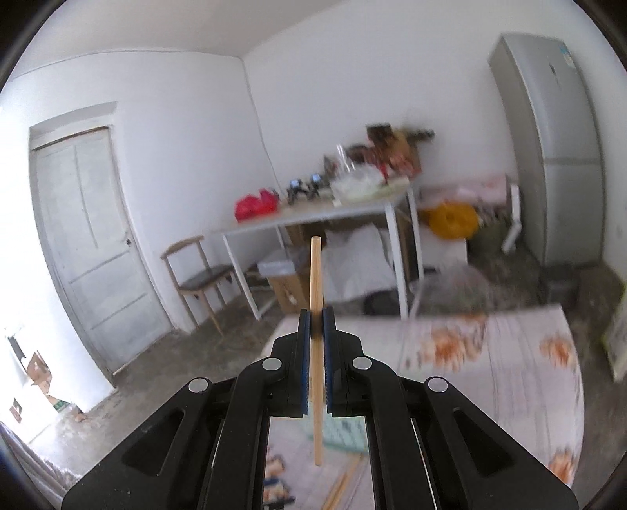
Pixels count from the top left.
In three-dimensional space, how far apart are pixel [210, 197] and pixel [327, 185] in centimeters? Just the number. 119
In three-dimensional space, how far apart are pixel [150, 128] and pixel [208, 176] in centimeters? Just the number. 73
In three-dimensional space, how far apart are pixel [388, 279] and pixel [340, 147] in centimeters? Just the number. 91
